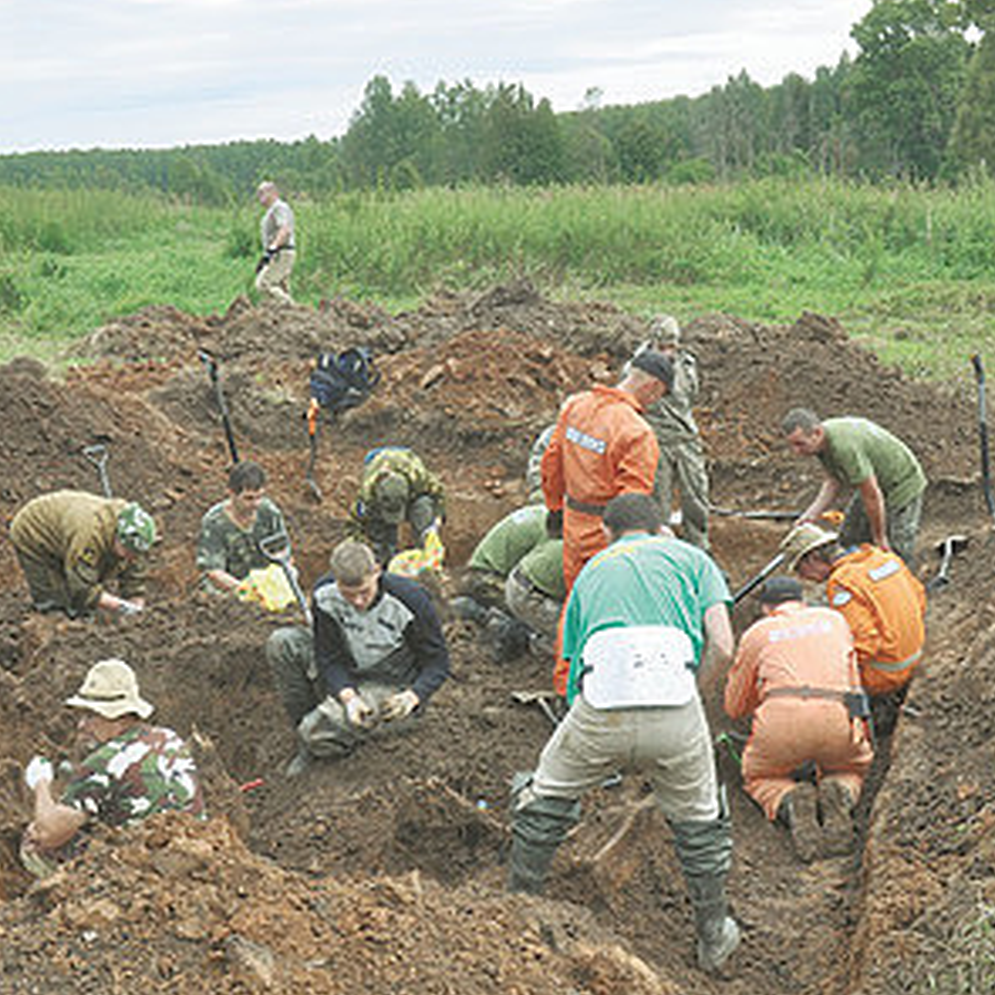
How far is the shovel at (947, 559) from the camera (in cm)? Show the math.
Endpoints: (961, 534), (932, 587)
Physical size ≈ 36.5 cm
Size in pixels = sqrt((961 - 932)^2 + (587 - 534)^2) = 60 px
Focal length ≈ 1250 px
Distance = focal length * physical size / size in pixels = 1250 * 36.5 / 60 = 760.4 cm
